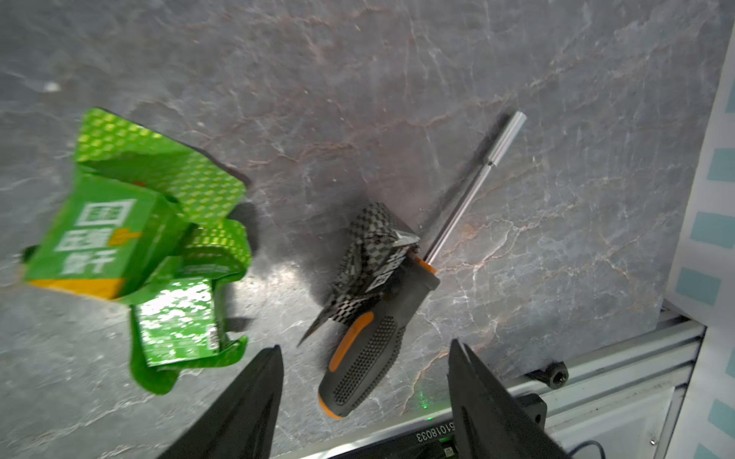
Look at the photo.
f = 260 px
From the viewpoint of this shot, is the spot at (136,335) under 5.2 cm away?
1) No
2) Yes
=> 1
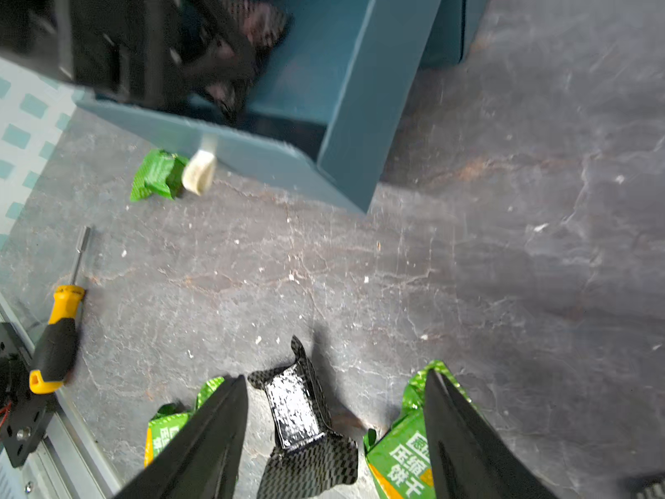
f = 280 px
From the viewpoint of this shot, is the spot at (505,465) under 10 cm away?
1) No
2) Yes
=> 2
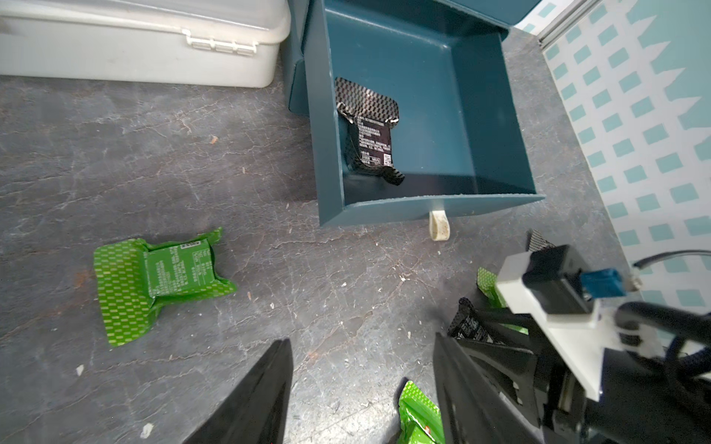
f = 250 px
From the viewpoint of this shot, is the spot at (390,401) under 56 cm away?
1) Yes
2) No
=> 1
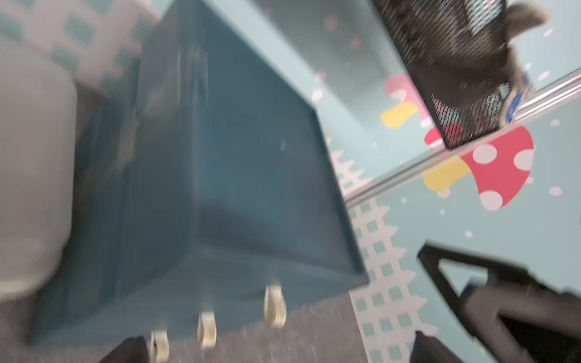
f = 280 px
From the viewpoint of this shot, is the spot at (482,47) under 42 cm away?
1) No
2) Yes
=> 2
